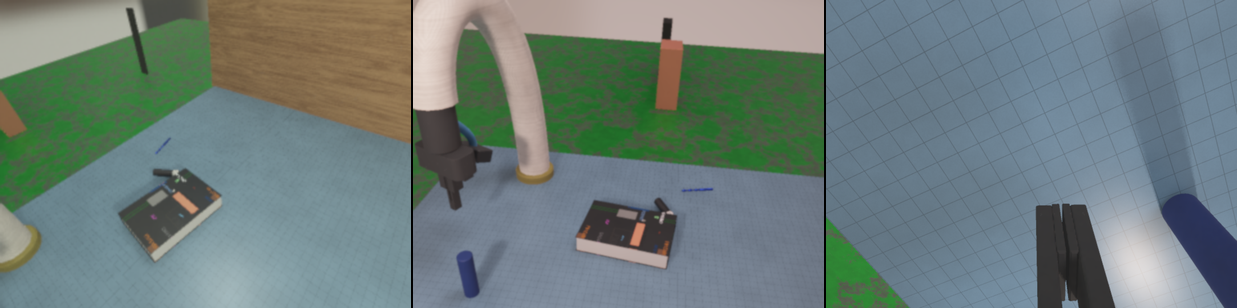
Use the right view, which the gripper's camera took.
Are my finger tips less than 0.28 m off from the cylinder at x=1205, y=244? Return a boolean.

True

